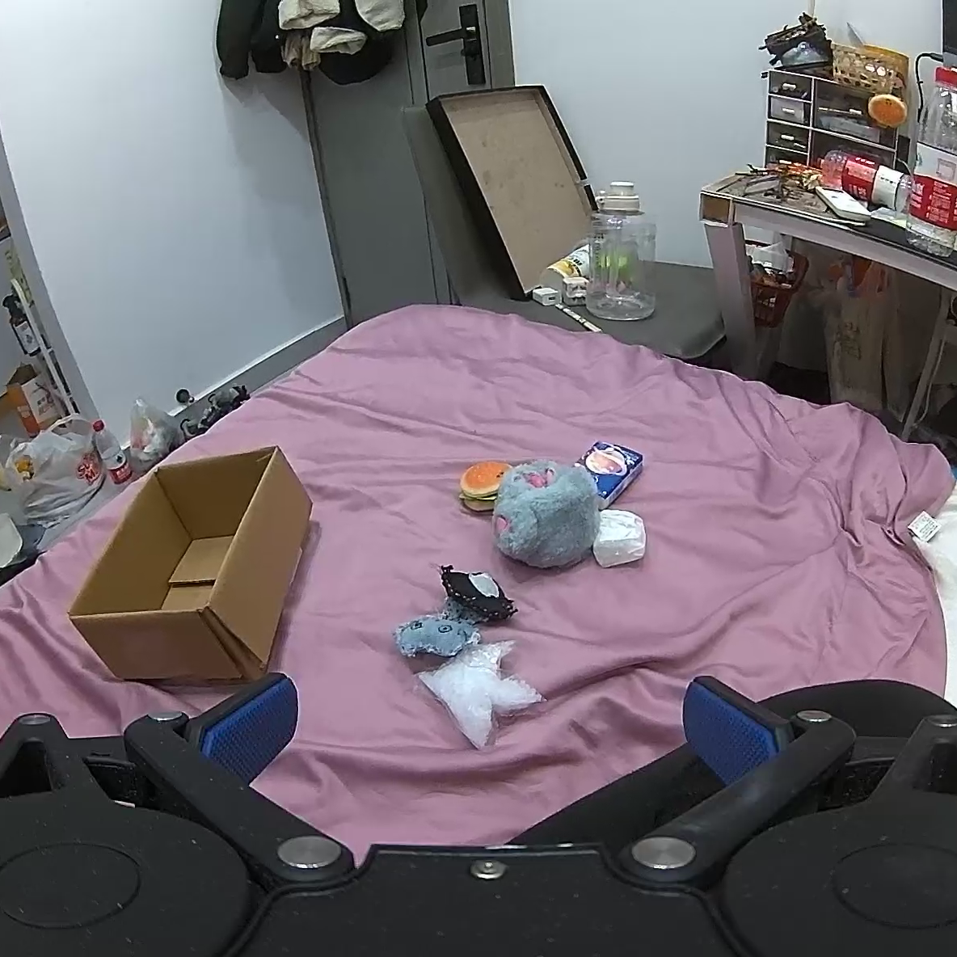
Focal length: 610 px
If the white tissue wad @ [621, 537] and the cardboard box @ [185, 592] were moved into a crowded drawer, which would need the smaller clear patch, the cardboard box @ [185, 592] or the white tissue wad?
the white tissue wad

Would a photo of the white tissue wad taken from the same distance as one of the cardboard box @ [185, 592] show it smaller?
yes

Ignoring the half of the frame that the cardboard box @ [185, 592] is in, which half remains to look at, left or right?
right

